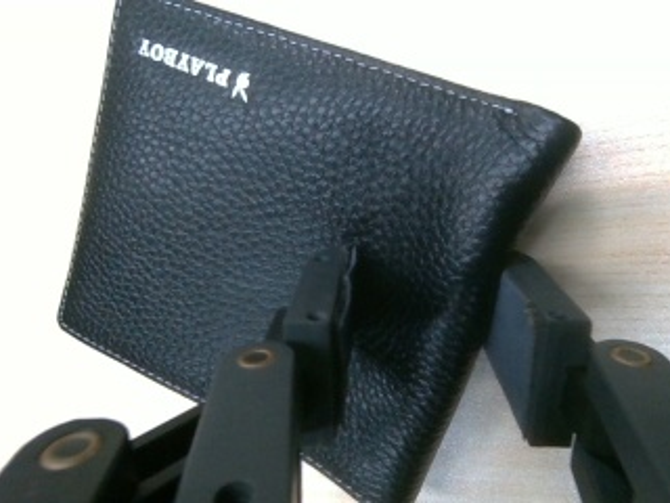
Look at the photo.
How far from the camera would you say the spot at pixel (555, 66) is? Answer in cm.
10.3 centimeters
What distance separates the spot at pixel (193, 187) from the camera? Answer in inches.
4.2 inches
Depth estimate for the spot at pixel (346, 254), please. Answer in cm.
9.2 centimeters
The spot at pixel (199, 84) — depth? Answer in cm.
10.1 centimeters
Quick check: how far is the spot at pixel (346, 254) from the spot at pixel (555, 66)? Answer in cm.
6.8 centimeters
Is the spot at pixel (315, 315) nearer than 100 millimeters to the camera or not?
yes
